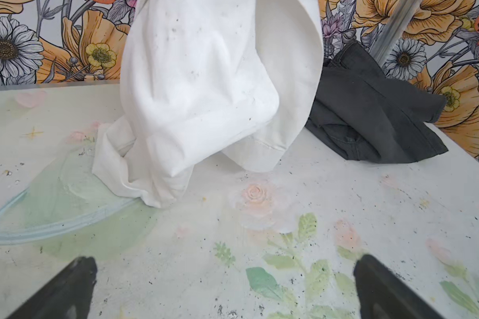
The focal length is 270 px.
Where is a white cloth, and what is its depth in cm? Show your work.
Pixel: (223, 63)
Opposite edges: (133, 23), (319, 75)
Size in the image = sqrt((319 - 133)^2 + (75 - 23)^2) = 193 px
Actual size: about 20.6 cm
Depth = focal length * actual size / size in the image = 270 * 20.6 / 193 = 28.8 cm
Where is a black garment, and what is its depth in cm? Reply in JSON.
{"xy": [368, 115], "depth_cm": 54.7}
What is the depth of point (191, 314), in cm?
31.4
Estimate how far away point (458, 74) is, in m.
0.712
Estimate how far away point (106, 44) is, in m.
0.574
